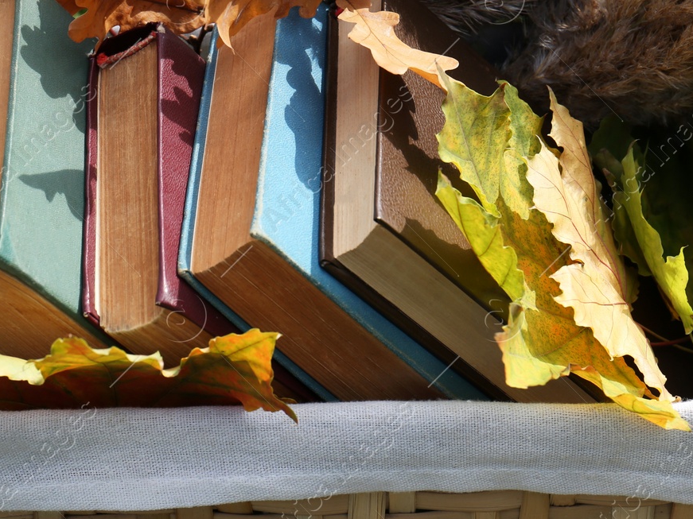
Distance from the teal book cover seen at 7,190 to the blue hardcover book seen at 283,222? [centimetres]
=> 8.1 cm.
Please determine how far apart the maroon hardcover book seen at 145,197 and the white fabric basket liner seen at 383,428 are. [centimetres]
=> 10.5 cm.
